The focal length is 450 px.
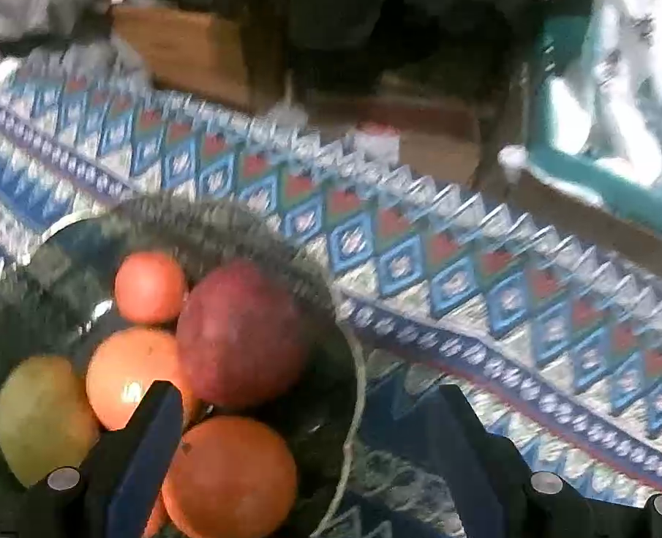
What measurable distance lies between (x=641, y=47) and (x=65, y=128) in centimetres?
54.9

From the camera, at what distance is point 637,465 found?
22.2cm

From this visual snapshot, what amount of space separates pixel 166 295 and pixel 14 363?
0.130 metres

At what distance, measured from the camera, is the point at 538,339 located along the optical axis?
247 millimetres

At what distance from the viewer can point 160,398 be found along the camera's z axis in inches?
4.00

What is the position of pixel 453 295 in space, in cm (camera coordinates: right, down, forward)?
(7.4, 1.5, 26.4)

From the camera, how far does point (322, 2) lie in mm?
420

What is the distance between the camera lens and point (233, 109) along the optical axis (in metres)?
0.842

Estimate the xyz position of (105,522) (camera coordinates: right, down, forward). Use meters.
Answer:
(-0.039, 0.044, 0.063)

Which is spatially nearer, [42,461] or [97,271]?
[42,461]

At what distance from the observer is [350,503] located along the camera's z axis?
0.207m

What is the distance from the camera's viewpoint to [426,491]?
204mm

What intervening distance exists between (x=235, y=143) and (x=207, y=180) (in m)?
0.034

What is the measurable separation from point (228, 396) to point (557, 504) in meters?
0.160

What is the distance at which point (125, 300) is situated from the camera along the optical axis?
24.7 centimetres

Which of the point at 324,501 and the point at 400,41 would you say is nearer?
the point at 324,501

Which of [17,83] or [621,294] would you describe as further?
[17,83]
